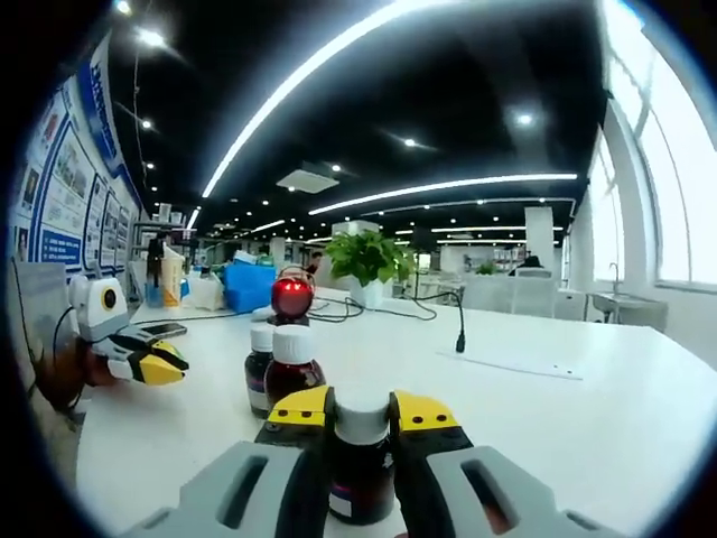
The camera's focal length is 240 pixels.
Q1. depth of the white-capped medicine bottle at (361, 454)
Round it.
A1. 9 cm

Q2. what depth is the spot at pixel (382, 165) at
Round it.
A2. 366 cm

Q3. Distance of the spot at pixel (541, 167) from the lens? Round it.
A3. 283 cm

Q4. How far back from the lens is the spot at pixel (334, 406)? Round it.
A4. 10 cm

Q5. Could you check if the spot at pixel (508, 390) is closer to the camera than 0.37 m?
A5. yep

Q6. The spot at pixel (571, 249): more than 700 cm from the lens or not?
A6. nope

